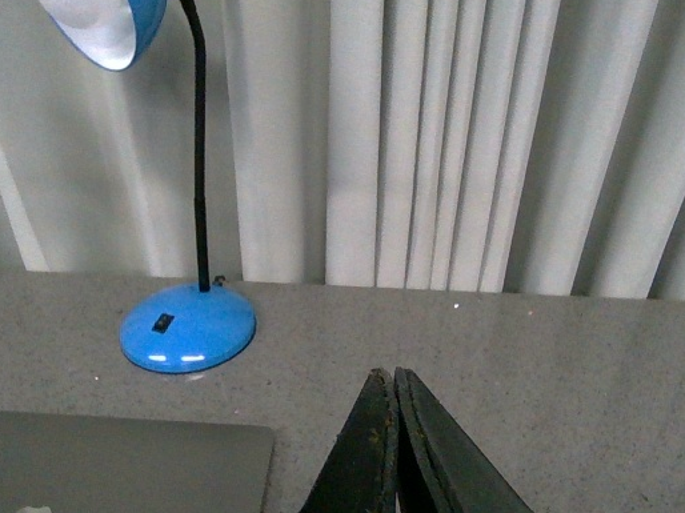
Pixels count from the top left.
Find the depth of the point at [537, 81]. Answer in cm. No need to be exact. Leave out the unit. 50
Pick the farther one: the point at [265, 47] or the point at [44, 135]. point at [44, 135]
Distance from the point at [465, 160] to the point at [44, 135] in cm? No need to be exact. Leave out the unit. 46
